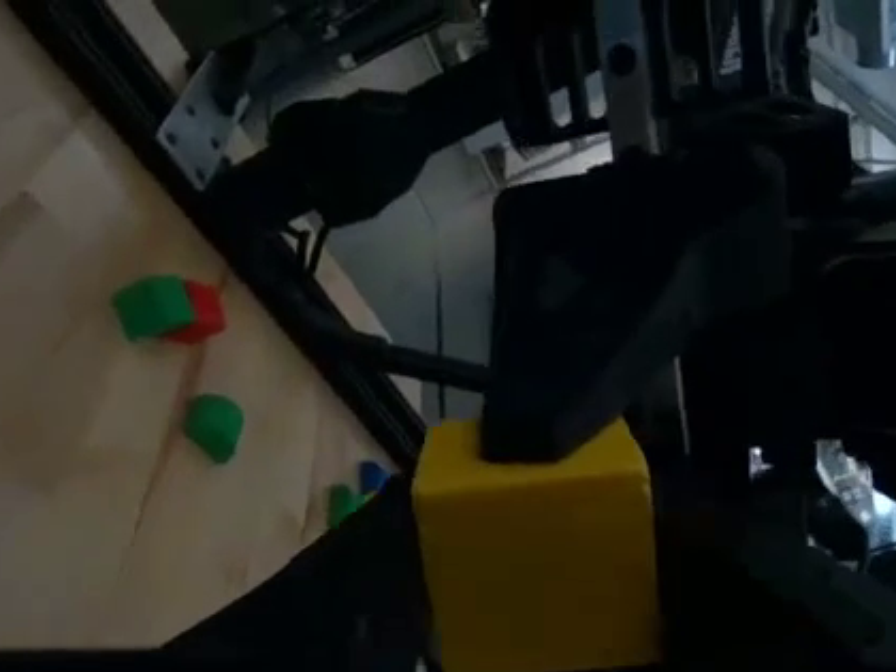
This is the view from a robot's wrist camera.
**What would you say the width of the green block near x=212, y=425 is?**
Approx. 3.4 cm.

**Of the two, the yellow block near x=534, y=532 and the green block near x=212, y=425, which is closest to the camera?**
The yellow block.

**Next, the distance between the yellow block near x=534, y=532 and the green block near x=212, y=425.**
Approx. 38.8 cm.

